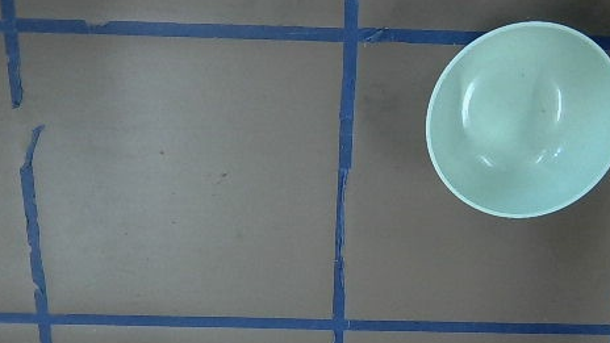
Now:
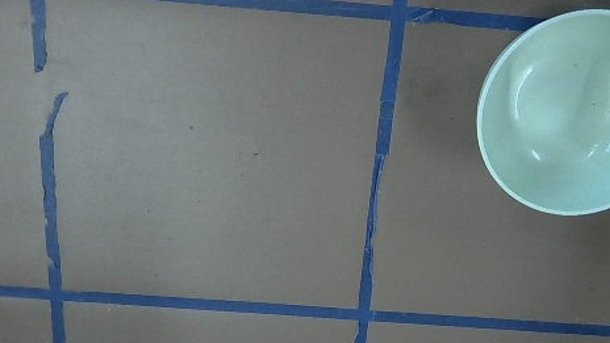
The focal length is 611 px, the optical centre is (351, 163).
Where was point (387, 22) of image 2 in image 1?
[340, 44]
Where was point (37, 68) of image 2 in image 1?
[14, 105]
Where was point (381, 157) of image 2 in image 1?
[344, 171]
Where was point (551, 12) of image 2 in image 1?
[493, 26]
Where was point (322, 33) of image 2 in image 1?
[280, 57]
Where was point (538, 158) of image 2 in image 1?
[490, 165]
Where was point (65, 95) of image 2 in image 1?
[41, 128]
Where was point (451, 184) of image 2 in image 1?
[413, 194]
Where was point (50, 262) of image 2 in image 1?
[36, 287]
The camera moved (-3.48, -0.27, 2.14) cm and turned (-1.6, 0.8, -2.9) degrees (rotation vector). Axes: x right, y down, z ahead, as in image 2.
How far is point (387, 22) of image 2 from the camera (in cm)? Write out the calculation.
In image 1: (340, 44)
Lens distortion: small
With the camera's turn undone = (340, 44) rotated by (1.6, -0.8, 2.9) degrees = (338, 26)
Disparity in x = 338 − 387 = -49 px
Pixels from centre = 338 − 351 = -13 px
Depth = (focal length × move right − pixels from centre × move ahead) / disparity = (611 × (-3.48) − (-13) × 2.14) / (-49) = (-2126.28 − (-27.82)) / (-49) = -2098.46 / (-49) = 42.8 cm
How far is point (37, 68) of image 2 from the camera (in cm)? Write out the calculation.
In image 1: (14, 105)
Lens distortion: small
With the camera's turn undone = (14, 105) rotated by (1.6, -0.8, 2.9) degrees = (5, 70)
Disparity in x = 5 − 37 = -32 px
Pixels from centre = 5 − 351 = -346 px
Depth = (focal length × move right − pixels from centre × move ahead) / disparity = (611 × (-3.48) − (-346) × 2.14) / (-32) = (-2126.28 − (-740.44)) / (-32) = -1385.84 / (-32) = 43.3 cm
